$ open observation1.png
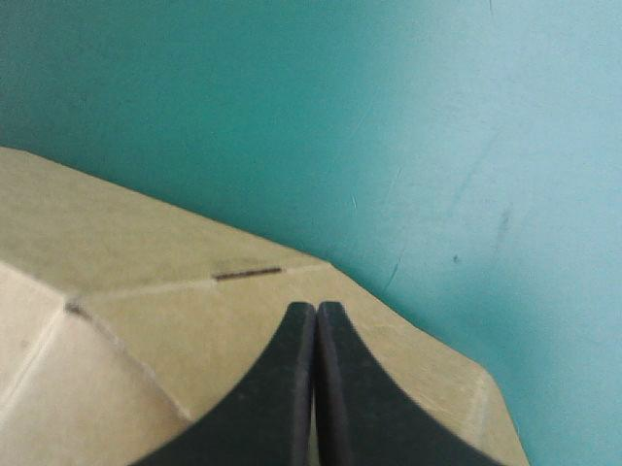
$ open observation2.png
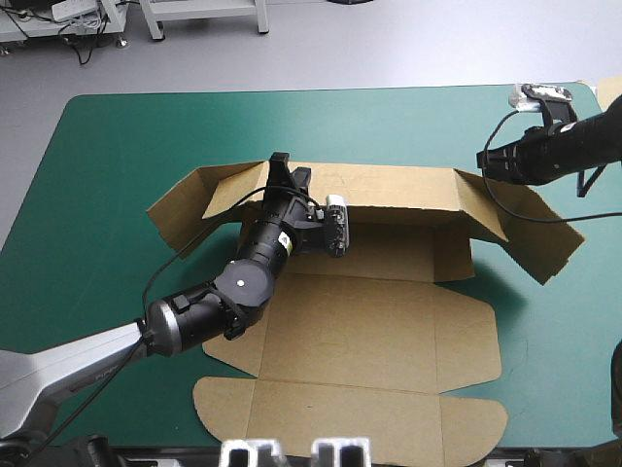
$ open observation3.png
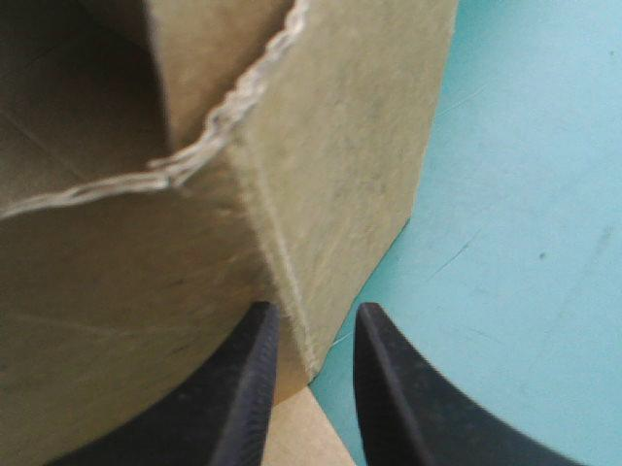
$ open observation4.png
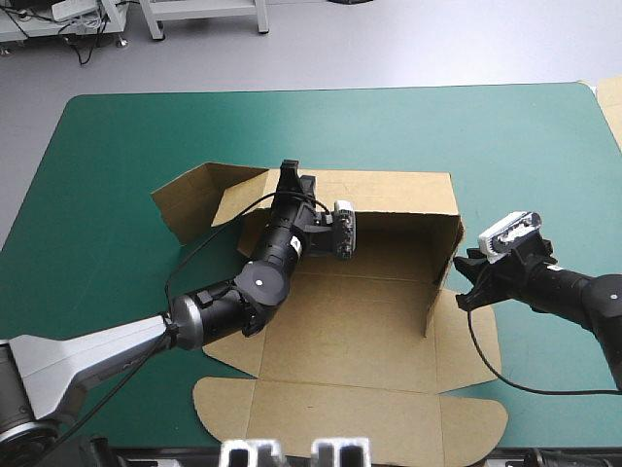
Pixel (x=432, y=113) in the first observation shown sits 32 cm from the camera.
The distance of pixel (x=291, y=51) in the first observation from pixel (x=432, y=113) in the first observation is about 12 cm.
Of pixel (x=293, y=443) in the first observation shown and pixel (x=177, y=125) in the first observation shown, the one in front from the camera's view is pixel (x=293, y=443) in the first observation shown.
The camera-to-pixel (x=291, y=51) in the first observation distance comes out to 36 cm.
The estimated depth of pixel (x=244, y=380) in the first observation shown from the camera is 8 cm.
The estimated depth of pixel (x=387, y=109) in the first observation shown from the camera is 33 cm.
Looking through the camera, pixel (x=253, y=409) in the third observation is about 9 cm away.
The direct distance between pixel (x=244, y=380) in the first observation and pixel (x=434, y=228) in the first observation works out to 25 cm.
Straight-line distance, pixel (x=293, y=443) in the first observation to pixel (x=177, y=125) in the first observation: 35 cm.
